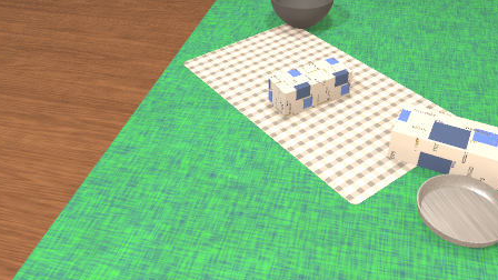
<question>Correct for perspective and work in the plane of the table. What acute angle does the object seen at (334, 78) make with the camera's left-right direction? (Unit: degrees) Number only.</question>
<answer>28</answer>
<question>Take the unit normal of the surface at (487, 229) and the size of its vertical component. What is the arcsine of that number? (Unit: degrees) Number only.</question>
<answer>90</answer>
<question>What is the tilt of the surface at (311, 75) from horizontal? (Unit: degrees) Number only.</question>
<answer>0</answer>
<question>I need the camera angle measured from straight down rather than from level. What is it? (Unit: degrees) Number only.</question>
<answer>49</answer>
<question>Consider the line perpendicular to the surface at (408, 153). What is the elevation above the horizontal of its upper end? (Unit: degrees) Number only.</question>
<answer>0</answer>
